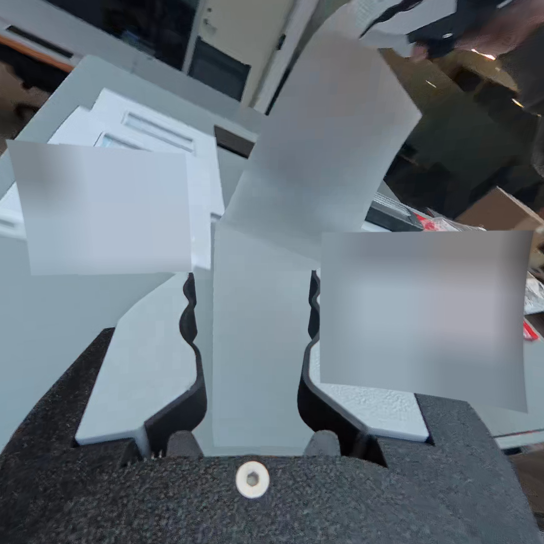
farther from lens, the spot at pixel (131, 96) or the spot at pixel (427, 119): the spot at pixel (427, 119)
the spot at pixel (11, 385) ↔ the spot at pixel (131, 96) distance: 573 mm
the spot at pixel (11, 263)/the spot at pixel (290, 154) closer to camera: the spot at pixel (11, 263)
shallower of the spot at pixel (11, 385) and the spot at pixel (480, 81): the spot at pixel (11, 385)
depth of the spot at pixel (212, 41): 3472 mm
